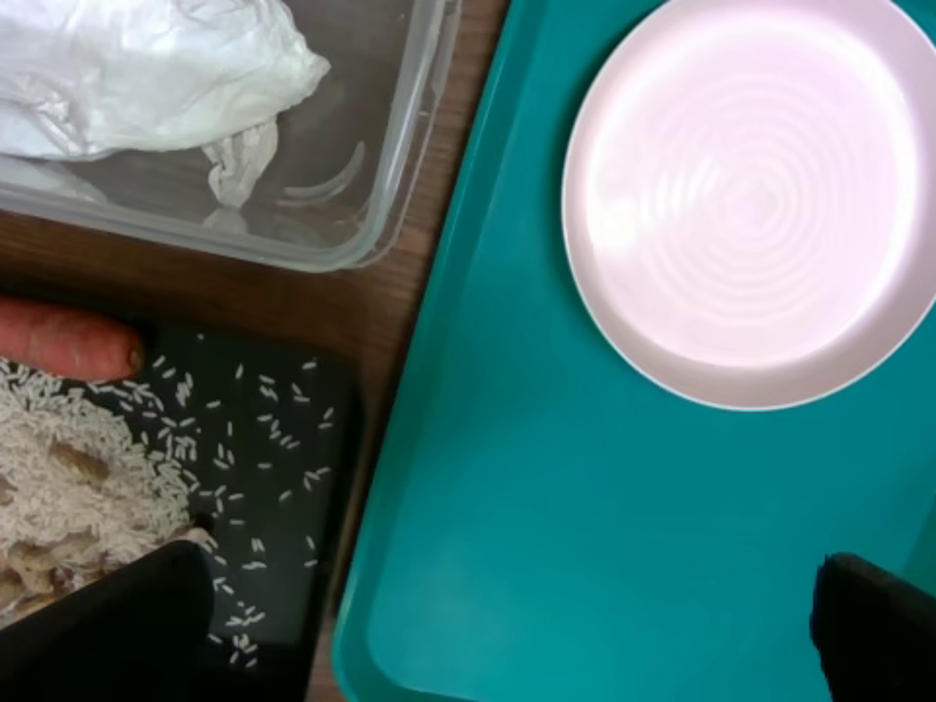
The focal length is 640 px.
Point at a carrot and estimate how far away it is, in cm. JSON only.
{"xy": [59, 340], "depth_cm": 24.4}
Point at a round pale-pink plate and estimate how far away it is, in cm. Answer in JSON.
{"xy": [771, 158], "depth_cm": 28.6}
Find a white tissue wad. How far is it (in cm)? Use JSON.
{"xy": [90, 78], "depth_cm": 21.8}
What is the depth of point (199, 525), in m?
0.29
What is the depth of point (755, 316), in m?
0.30
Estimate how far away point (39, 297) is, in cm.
26.6
